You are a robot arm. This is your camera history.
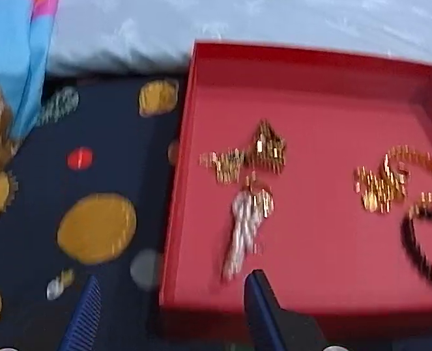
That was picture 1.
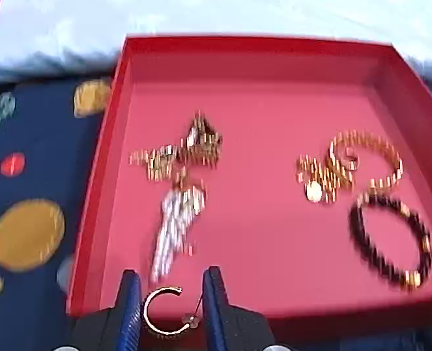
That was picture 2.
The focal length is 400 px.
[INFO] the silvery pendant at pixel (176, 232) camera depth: 22.9 centimetres
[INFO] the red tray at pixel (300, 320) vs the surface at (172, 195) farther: The surface at (172, 195)
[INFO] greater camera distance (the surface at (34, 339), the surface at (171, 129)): The surface at (171, 129)
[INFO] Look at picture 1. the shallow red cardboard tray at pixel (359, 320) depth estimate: 17.7 centimetres
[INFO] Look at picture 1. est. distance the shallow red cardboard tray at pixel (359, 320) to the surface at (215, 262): 9.6 centimetres
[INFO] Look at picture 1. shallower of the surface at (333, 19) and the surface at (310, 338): The surface at (310, 338)
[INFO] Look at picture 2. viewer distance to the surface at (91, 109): 32.5 centimetres
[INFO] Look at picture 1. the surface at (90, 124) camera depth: 32.8 centimetres
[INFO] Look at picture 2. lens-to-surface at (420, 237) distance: 24.4 centimetres
